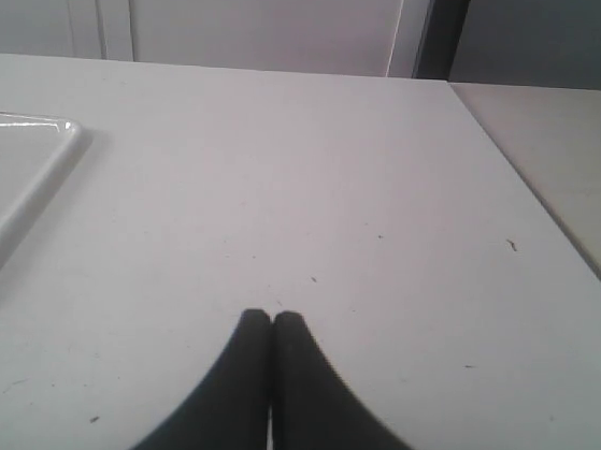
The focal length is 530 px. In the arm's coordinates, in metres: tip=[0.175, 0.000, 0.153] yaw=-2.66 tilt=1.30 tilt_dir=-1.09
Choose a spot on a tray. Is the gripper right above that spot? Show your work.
Tray: pixel (31, 190)
Where the gripper would land: below the picture
Error right in the picture ≈ -0.190 m
Error up in the picture ≈ 0.288 m
Picture right, in the arm's axes = (cos(yaw), sin(yaw)) = (cos(-2.66), sin(-2.66)) = (-0.886, -0.463)
Picture up, in the arm's axes = (-sin(yaw), cos(yaw)) = (0.463, -0.886)
Move = error right × picture right + error up × picture up = -0.190 × (-0.886, -0.463) + 0.288 × (0.463, -0.886) = (0.302, -0.167) m
Goal = tip + move = (0.175, 0.000) + (0.302, -0.167) = (0.477, -0.167) m
Length of the move = √(0.302² + (-0.167)²) = 0.345 m
Lined up (within 0.02 m)? 0.345 ≥ 0.02, so no
